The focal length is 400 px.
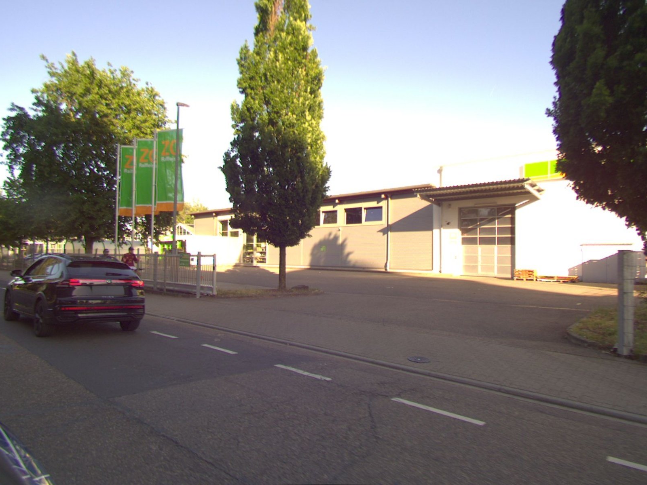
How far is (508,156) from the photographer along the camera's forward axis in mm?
27066

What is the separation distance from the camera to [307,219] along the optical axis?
655 inches

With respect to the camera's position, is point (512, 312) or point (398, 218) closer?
point (512, 312)

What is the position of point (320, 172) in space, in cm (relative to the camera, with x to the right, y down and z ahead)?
(-12, -308, 1821)

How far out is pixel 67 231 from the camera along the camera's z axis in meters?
23.7

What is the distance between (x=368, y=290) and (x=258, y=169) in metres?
7.14

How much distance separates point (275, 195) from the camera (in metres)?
15.7

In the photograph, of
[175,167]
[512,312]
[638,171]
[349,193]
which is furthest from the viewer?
[349,193]

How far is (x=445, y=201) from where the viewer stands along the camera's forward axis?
30026 millimetres

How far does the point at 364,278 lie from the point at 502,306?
44.8ft

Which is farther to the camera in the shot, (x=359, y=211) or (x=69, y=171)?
(x=359, y=211)

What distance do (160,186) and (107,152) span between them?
837 cm

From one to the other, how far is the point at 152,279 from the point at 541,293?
14664 millimetres

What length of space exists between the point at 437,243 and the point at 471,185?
242 inches

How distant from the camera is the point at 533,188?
80.0 ft

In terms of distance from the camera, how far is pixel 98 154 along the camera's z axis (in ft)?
74.0

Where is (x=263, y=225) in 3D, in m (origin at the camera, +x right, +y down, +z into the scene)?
(-2.68, -0.73, 18.27)

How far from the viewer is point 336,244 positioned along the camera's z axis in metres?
37.2

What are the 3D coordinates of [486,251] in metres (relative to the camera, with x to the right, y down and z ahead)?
(11.44, 0.65, 28.17)

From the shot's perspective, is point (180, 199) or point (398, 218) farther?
point (398, 218)

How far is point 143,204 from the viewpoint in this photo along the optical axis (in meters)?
19.4

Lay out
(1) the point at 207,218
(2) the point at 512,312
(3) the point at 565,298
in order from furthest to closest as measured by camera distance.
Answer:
(1) the point at 207,218 → (3) the point at 565,298 → (2) the point at 512,312

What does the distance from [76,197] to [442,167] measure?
78.3 ft
